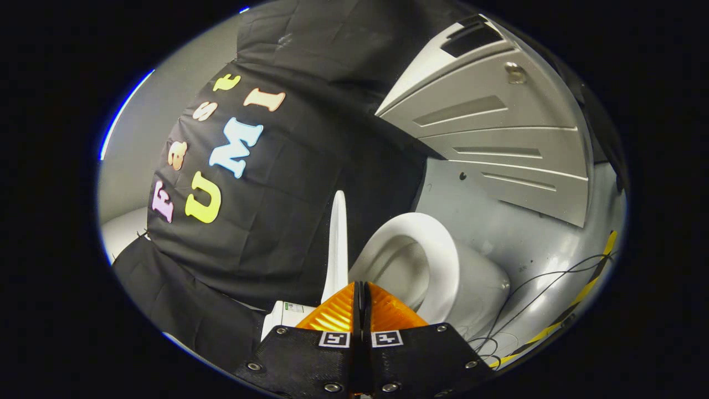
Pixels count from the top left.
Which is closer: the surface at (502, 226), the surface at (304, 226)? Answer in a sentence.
The nearer one is the surface at (502, 226).
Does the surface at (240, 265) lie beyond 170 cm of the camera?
No
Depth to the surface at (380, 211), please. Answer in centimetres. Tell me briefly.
Maybe 114.7 cm.
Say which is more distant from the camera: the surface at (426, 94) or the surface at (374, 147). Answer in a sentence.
I think the surface at (374, 147).
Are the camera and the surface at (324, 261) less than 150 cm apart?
Yes
